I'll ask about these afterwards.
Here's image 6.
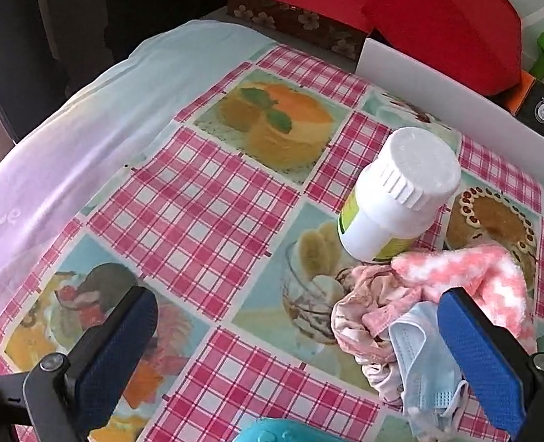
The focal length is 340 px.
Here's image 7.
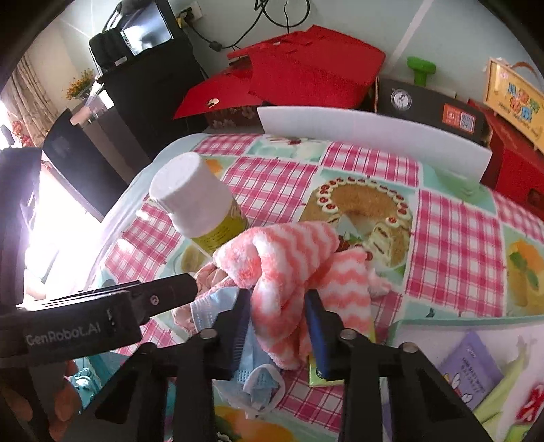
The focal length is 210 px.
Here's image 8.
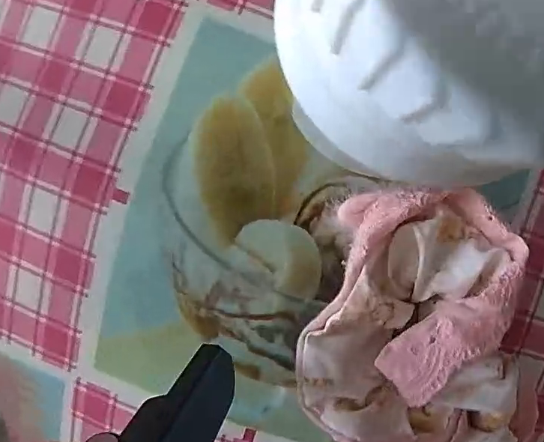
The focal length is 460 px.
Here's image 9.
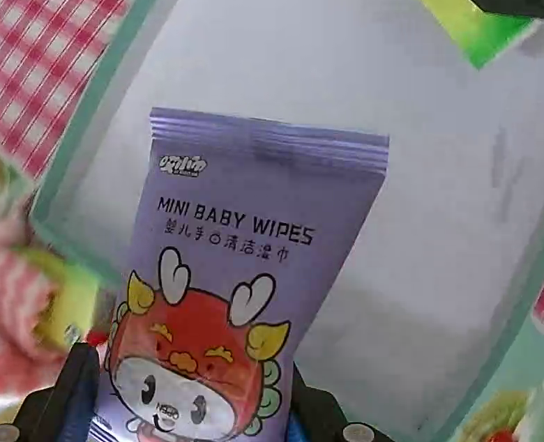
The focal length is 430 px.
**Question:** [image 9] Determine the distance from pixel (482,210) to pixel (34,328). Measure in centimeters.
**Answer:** About 22.7 cm apart.

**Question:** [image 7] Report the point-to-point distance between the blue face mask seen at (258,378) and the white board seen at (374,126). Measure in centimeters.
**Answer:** roughly 32.7 cm

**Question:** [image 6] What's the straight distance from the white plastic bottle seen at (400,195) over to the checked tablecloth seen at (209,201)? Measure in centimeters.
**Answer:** Just about 14.4 cm.

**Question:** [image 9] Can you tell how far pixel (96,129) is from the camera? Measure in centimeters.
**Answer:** 20.7 cm from the camera.

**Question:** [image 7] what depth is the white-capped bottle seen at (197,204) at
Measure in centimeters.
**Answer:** Around 14.0 cm.

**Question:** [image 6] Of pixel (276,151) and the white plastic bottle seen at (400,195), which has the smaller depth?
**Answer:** That's the white plastic bottle seen at (400,195).

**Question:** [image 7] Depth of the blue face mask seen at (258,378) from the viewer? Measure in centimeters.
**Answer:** The camera is 12.1 cm from the blue face mask seen at (258,378).

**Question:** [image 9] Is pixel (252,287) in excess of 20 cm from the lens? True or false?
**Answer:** false

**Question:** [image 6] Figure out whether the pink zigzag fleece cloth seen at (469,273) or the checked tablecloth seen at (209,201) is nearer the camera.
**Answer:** Looks like the pink zigzag fleece cloth.

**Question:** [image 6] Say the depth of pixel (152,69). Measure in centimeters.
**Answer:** I'd estimate 32.5 cm.

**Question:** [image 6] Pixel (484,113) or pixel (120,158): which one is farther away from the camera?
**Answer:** Pixel (484,113) is deeper.

